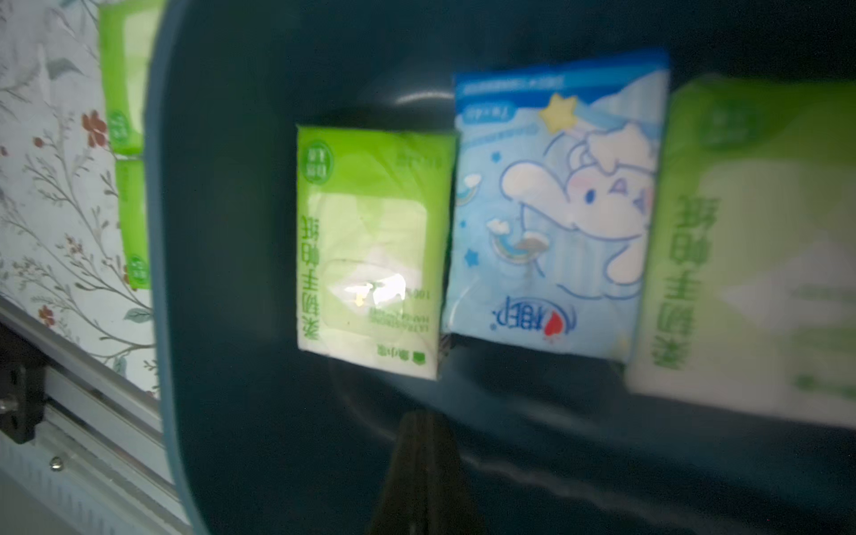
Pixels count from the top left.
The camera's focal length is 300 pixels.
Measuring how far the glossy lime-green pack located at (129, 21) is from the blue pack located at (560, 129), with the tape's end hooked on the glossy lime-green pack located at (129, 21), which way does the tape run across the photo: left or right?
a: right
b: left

a: right

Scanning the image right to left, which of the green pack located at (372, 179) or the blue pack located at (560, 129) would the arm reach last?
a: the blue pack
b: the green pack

b: the green pack

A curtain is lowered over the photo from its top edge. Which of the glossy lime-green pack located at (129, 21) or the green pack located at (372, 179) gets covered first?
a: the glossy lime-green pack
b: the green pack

a: the glossy lime-green pack

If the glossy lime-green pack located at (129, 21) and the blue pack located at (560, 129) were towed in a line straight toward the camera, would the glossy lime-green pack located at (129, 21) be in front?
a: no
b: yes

a: no

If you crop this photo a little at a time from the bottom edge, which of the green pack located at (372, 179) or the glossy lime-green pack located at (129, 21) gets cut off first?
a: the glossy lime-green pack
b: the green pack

b: the green pack

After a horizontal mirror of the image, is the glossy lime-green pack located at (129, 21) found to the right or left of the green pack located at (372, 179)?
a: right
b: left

a: right

